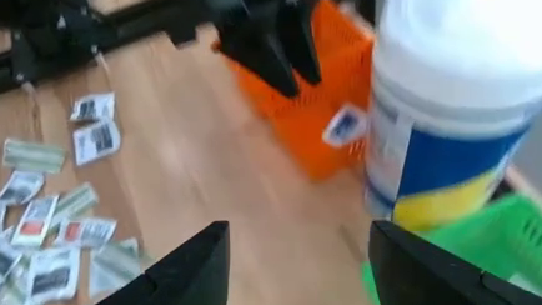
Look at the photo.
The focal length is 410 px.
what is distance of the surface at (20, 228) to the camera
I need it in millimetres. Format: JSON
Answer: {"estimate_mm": 423}
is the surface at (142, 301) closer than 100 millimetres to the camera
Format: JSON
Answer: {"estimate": true}
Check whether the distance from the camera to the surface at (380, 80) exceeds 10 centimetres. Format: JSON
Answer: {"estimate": true}
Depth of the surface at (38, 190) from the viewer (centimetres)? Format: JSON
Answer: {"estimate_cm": 45.9}
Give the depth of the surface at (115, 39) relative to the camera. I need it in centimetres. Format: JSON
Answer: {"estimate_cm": 59.4}
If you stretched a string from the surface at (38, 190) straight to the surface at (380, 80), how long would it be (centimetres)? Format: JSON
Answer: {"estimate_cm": 40.5}
